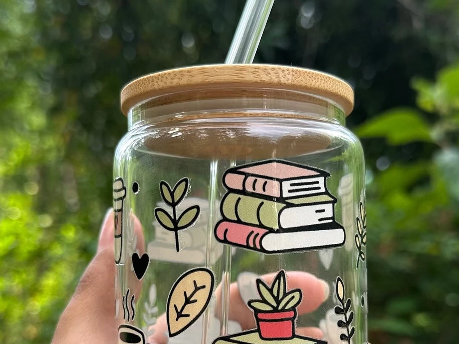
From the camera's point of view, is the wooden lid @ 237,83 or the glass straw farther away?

the glass straw

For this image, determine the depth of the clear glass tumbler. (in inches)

10.1 inches

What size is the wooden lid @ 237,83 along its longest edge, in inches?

2.4 inches

